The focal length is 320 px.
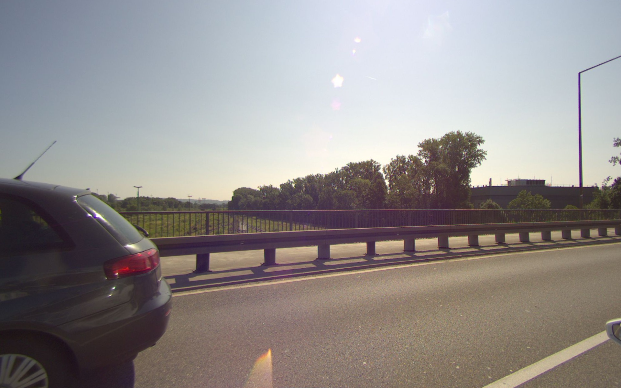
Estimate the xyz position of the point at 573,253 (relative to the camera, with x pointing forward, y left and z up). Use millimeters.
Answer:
(8669, -7098, -1497)

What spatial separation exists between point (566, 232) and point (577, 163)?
296 inches

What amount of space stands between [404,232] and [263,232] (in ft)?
12.3

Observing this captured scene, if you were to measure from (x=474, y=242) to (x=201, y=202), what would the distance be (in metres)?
9.16

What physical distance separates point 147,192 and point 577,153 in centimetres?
2255

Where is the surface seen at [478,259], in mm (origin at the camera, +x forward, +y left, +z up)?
(7430, -3873, -1419)

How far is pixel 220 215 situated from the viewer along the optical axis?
2.78 metres

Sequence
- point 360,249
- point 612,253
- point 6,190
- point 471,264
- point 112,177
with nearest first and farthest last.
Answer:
point 6,190
point 112,177
point 471,264
point 360,249
point 612,253

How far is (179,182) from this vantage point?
2.92 m

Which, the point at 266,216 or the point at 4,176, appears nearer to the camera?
the point at 4,176

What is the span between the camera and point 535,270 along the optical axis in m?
6.49

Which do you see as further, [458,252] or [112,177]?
[458,252]

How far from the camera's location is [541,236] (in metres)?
11.4

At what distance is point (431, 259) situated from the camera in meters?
7.34

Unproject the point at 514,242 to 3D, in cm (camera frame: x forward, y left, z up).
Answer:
(1012, -641, -139)

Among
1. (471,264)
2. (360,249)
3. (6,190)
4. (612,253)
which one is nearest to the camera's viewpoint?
(6,190)

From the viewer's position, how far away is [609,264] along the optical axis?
722 cm

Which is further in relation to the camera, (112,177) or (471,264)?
(471,264)

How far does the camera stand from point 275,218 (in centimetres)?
958

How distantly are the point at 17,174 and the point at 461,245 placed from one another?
31.2 ft

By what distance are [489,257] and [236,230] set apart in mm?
7245

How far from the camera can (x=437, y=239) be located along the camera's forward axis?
9.10 m

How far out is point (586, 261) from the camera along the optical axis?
7.66 m
